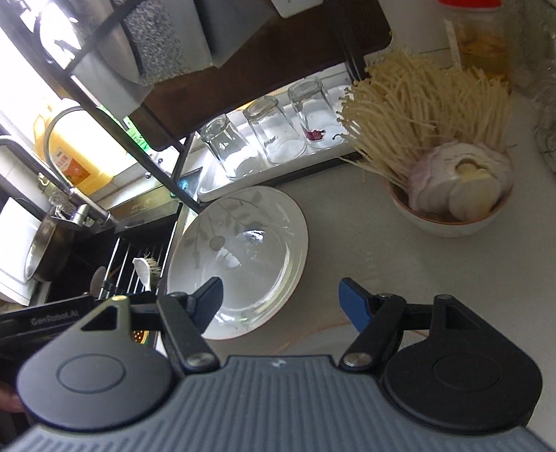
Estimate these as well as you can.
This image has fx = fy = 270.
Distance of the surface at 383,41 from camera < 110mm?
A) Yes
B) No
B
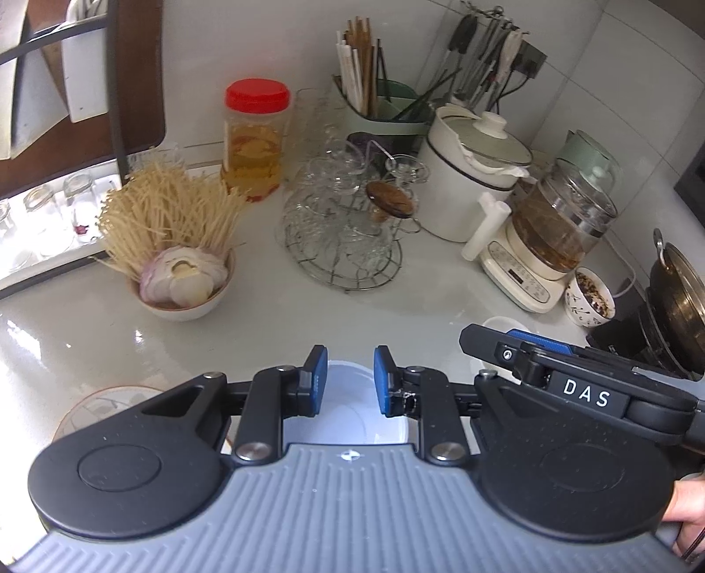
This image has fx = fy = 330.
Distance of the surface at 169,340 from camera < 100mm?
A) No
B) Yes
A
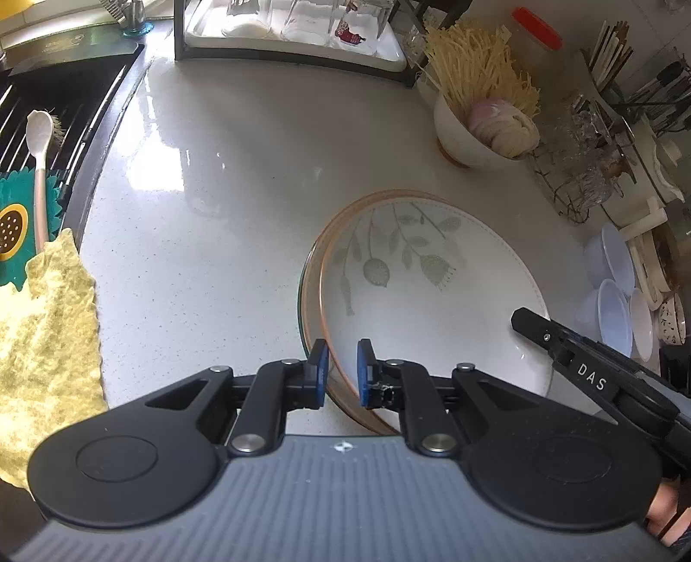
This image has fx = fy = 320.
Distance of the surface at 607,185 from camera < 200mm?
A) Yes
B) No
B
